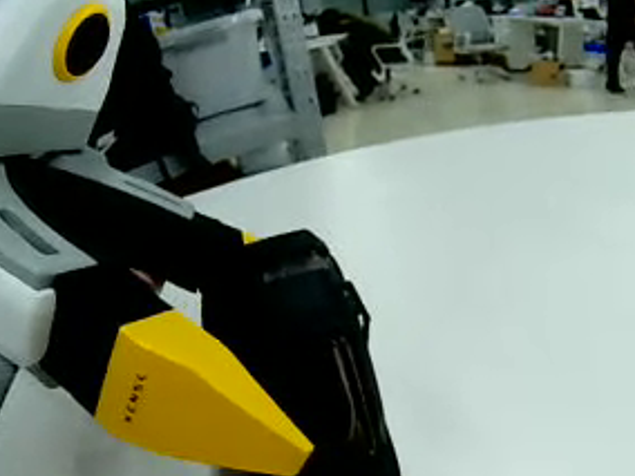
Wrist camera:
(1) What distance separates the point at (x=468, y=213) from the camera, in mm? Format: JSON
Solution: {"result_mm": 357}
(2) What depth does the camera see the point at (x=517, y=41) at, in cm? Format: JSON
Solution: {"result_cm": 419.7}
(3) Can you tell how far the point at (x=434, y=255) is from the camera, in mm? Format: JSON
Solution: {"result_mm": 310}
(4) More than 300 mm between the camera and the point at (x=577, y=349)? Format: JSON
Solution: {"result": false}
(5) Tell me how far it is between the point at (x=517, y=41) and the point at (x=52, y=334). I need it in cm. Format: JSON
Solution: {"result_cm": 501.5}
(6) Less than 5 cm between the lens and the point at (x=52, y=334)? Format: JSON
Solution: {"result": false}
